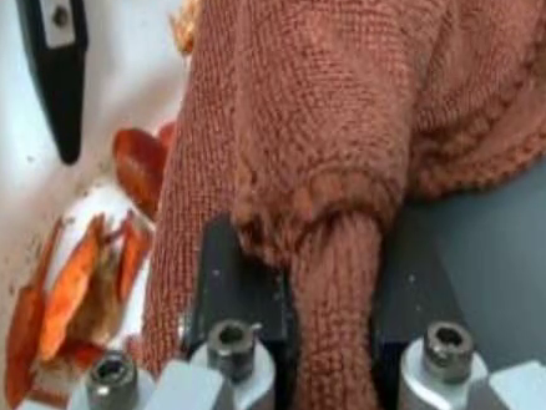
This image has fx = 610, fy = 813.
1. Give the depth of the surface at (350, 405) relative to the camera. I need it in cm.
Close to 9.6 cm.
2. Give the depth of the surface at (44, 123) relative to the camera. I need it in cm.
Close to 23.4 cm.
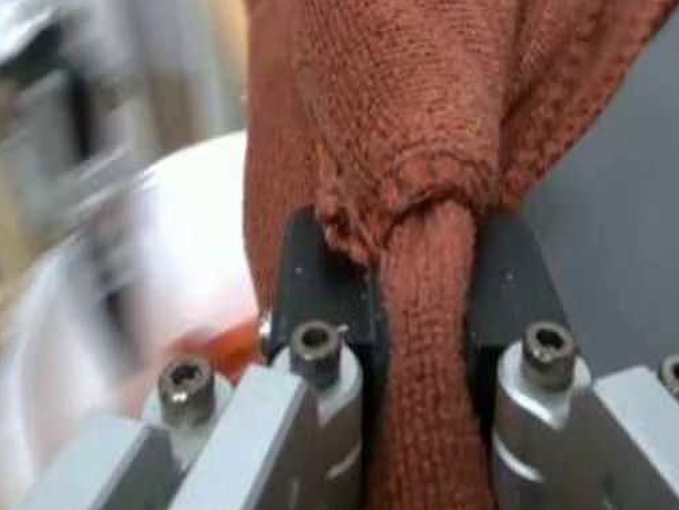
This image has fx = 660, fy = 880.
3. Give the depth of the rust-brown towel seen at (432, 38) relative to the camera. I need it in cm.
Close to 11.6 cm.
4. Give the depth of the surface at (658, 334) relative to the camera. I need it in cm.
Close to 24.0 cm.
